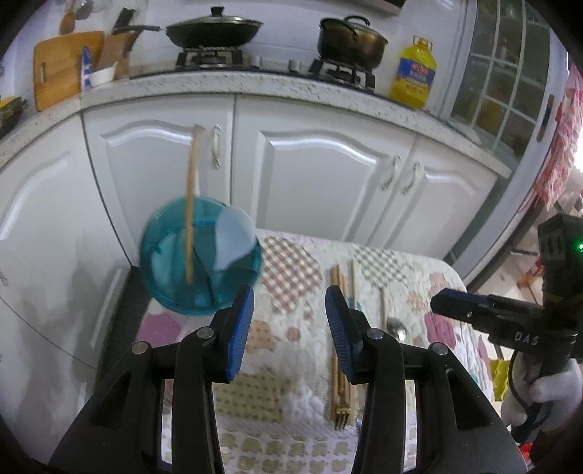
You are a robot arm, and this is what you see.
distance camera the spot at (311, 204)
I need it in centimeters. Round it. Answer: 61 cm
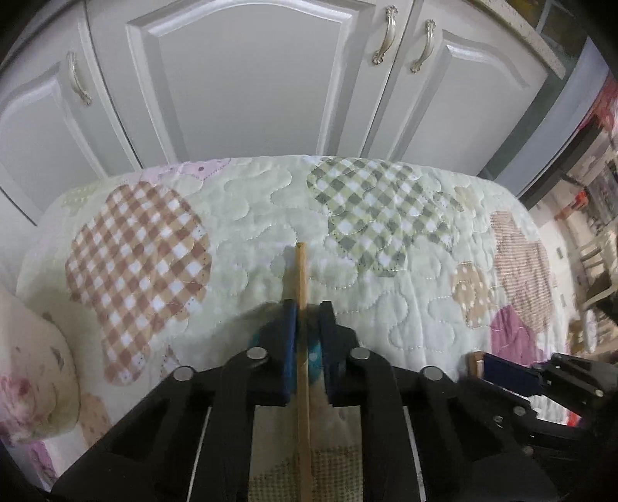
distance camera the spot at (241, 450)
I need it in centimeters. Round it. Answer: 4 cm
